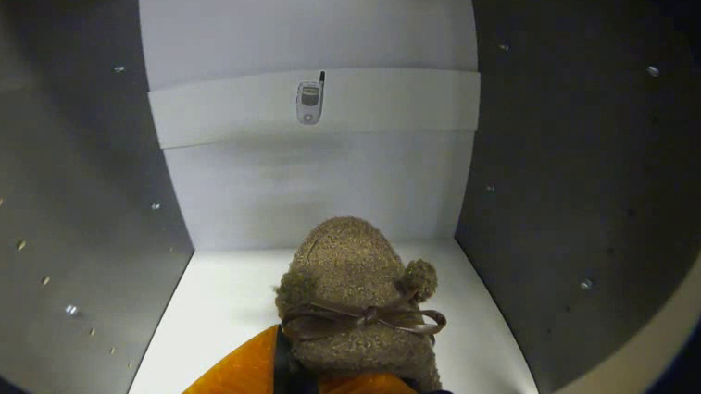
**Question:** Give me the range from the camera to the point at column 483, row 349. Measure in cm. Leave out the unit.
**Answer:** 23

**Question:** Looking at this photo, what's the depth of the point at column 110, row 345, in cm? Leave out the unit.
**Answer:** 15

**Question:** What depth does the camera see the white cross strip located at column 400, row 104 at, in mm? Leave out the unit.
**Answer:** 287

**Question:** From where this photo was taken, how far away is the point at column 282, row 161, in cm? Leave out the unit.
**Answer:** 30

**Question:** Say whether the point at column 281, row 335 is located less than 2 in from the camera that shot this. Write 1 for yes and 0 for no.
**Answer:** 0

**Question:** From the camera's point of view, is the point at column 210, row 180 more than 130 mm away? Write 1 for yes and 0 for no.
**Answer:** 1

